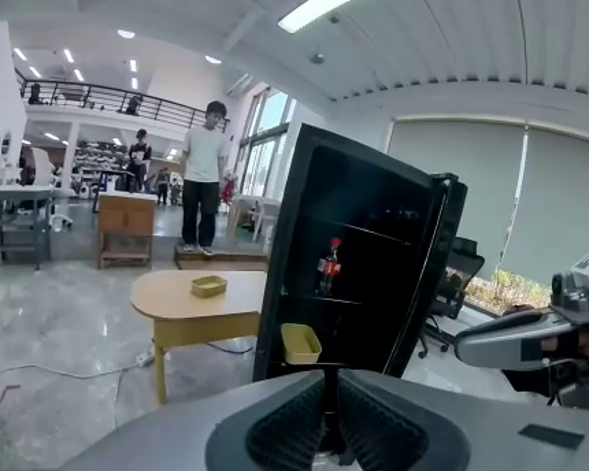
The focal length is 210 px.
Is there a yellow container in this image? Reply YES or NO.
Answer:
YES
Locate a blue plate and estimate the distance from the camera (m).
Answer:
I can't find the blue plate in this picture.
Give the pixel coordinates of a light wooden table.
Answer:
(x=171, y=295)
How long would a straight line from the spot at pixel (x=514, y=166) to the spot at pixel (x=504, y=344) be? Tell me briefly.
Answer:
Estimated: 2.54 m.
